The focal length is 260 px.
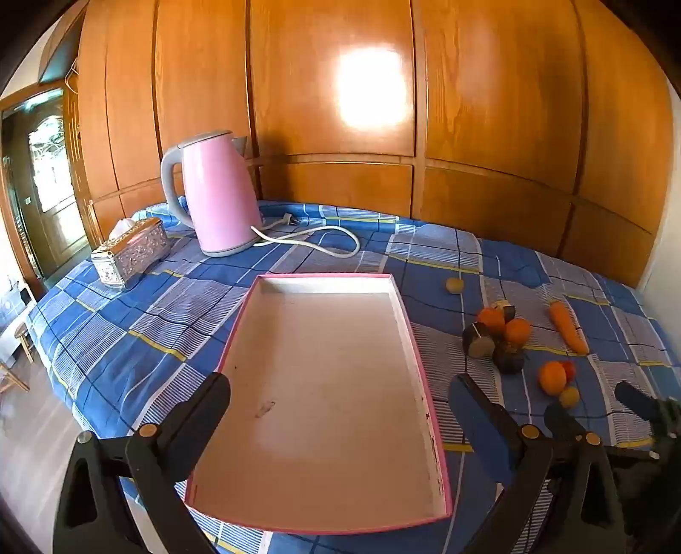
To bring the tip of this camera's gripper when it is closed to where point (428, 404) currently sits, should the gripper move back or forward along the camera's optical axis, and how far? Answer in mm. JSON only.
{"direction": "forward", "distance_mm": 68}

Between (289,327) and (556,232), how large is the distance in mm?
622

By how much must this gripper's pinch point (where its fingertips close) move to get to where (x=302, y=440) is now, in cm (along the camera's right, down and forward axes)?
(-3.0, 8.9, 7.0)

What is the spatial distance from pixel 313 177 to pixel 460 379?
574 millimetres

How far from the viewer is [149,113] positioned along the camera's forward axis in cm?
52.8

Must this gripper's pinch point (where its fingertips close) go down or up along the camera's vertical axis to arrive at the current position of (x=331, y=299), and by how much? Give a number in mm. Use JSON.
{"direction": "up", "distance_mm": 31}

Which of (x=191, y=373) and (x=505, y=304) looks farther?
(x=505, y=304)

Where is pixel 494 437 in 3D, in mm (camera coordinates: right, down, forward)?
(49, 44, 63)

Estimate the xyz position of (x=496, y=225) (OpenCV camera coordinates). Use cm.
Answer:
(35.9, -16.0, 49.9)

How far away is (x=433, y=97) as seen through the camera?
38.7cm

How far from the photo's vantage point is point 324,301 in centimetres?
35.4

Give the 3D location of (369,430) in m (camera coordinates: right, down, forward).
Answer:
(0.028, 0.118, 0.208)

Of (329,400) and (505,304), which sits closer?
(329,400)

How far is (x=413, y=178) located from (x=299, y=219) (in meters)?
0.29

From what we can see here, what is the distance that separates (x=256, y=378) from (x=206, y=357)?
78 millimetres

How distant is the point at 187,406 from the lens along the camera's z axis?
0.239 feet

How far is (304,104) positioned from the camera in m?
0.46

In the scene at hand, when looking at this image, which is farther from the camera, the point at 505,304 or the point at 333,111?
the point at 333,111

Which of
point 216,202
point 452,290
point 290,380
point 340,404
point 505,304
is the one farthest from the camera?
point 216,202

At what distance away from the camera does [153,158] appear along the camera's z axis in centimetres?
63.0

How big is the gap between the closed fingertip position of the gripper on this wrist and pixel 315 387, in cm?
13.0

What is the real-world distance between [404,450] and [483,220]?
1.682 ft

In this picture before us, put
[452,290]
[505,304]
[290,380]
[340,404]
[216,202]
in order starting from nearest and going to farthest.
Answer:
[340,404] → [290,380] → [505,304] → [452,290] → [216,202]

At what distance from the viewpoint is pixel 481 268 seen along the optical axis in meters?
0.42

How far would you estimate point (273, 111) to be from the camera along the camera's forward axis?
489 mm

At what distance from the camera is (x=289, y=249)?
0.48m

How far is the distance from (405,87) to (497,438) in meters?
0.58
